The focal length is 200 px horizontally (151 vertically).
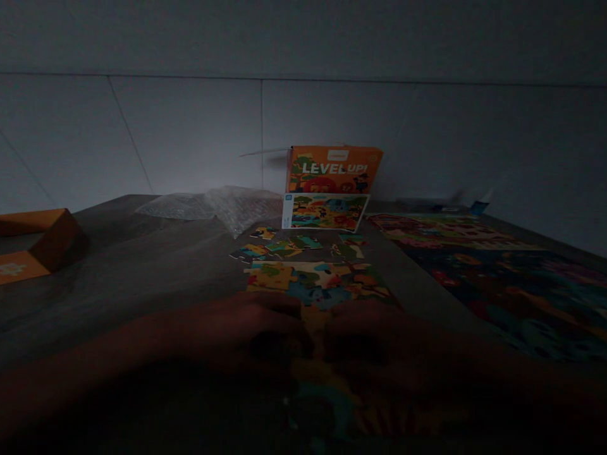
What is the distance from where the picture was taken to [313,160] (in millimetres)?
436

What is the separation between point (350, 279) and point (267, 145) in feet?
1.84

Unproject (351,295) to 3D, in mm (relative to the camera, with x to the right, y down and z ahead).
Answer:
(66, 124, 284)

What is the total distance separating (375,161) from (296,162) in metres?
0.17

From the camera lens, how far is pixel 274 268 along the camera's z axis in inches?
12.53

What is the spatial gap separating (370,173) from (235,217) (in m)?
0.34

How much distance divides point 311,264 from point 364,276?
0.278 ft

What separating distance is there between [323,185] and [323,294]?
32.4 centimetres

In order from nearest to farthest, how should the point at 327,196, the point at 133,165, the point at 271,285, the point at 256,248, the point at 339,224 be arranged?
the point at 271,285, the point at 256,248, the point at 327,196, the point at 339,224, the point at 133,165

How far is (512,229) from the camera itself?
0.58 m

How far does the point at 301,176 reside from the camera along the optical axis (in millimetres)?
455

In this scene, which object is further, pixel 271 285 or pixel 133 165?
pixel 133 165

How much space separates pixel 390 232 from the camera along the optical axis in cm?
49.7

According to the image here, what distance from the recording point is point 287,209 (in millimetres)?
432

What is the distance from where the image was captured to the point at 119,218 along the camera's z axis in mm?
470

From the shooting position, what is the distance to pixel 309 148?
423 millimetres

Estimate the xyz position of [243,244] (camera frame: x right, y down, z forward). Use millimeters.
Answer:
(-124, 46, 389)

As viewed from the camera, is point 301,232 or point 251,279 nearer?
point 251,279

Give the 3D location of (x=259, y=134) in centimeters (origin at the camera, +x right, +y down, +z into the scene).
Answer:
(-13.3, -36.9, 57.3)

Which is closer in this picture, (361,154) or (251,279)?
(251,279)

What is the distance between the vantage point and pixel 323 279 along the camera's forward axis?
0.992ft

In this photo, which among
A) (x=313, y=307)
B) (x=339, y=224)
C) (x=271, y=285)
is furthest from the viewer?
(x=339, y=224)

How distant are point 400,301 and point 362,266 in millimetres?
84
